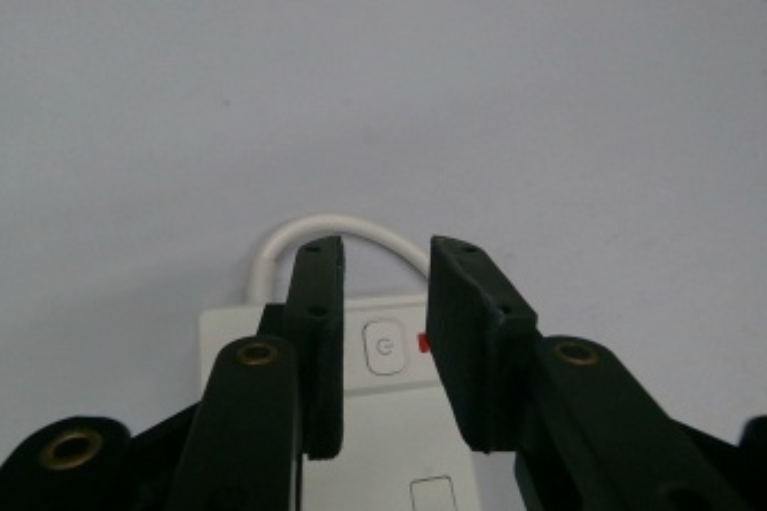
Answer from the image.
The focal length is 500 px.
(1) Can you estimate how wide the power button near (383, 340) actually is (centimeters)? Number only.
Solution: 1.2
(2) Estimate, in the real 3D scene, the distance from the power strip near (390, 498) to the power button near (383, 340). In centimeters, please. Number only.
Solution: 4.9
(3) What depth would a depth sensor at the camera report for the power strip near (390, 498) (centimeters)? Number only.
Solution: 15.2
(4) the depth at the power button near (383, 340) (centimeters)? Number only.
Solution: 16.5
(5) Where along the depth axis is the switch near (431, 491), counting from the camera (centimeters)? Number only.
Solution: 15.4
